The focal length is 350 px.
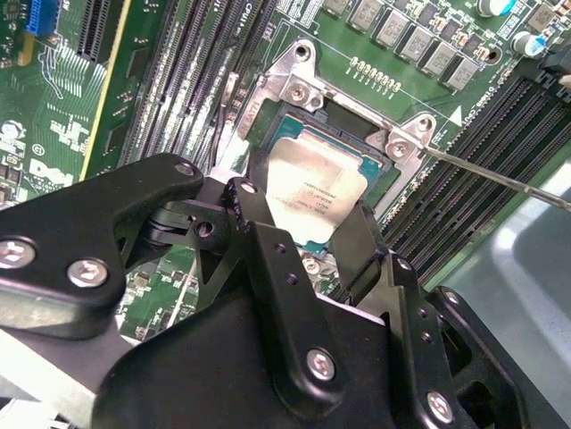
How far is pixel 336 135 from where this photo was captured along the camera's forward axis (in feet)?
0.464

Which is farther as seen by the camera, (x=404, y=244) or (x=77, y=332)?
(x=404, y=244)

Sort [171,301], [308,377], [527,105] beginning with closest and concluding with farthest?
[308,377]
[527,105]
[171,301]

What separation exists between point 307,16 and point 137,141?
0.083m

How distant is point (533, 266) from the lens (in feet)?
0.486

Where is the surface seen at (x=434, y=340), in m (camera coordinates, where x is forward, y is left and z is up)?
(0.086, -0.037, -0.031)

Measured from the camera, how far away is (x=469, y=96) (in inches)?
5.38

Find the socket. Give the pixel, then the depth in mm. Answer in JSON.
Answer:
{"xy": [294, 89], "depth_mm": 132}

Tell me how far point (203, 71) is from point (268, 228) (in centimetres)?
7.6

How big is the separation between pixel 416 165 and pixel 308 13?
2.92 inches

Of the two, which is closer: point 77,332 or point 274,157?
point 77,332

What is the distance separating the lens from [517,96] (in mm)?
134

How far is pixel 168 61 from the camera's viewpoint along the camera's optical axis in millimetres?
131

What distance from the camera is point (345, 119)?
0.462ft

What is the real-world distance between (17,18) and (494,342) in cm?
17.7

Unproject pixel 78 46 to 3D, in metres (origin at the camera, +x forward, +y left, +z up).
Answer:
(0.122, 0.071, 0.058)

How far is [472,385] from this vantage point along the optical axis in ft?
0.313

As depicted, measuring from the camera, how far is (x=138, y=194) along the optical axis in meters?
0.087

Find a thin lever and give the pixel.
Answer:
(498, 177)
